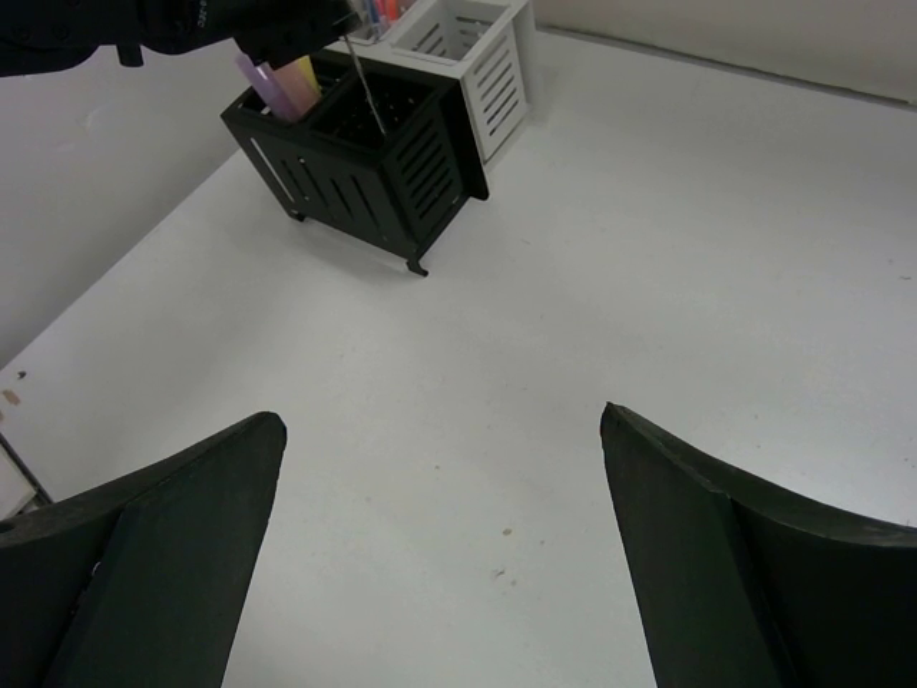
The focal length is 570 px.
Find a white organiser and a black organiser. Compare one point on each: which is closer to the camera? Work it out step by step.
White organiser: pixel (440, 32), depth: about 51.3 cm
Black organiser: pixel (393, 189), depth: about 43.9 cm
Comparison: 43.9 < 51.3
Answer: black organiser
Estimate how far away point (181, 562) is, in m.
0.096
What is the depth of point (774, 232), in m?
0.451
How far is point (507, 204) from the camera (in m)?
0.533
